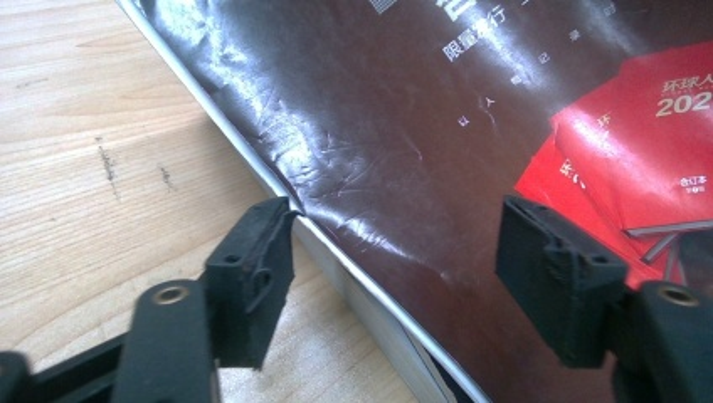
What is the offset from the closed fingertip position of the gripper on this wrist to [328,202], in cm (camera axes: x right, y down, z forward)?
(-2.0, -0.7, 2.5)

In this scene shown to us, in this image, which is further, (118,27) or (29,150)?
(118,27)

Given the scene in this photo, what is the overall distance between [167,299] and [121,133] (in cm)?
15.1

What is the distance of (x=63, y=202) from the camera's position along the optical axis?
6.07 inches

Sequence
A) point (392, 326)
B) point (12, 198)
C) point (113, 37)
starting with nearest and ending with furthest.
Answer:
point (392, 326) < point (12, 198) < point (113, 37)

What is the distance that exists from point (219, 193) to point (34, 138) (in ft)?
0.305

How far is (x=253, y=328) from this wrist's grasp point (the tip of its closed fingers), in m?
0.053

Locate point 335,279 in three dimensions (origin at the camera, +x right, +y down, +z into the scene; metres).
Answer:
(-0.009, 0.031, 0.145)

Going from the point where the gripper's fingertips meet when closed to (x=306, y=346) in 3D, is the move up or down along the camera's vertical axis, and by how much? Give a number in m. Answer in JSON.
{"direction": "down", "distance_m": 0.046}

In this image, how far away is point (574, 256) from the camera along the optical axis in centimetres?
6.6

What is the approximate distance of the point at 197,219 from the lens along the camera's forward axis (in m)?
0.158

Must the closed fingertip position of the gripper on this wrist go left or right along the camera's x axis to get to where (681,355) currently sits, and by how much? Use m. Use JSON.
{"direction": "right", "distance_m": 0.031}

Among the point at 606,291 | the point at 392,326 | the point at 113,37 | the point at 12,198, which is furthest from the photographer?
the point at 113,37

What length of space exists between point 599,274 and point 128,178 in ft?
0.591

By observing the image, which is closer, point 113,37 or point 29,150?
point 29,150

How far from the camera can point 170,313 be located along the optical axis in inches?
2.41

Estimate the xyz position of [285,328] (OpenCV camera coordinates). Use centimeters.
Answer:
(-2.7, 4.8, 13.7)

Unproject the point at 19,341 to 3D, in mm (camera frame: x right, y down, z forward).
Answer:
(-114, 47, 123)

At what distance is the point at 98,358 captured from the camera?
0.198 ft

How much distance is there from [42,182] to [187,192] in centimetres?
6.1

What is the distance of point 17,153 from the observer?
165 millimetres

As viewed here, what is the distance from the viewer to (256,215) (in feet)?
0.306

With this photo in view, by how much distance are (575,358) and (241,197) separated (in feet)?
0.462

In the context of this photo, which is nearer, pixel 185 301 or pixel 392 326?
pixel 185 301

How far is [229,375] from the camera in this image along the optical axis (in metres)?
0.125

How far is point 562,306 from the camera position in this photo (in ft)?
0.225

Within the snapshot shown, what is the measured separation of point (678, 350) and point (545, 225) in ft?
0.113
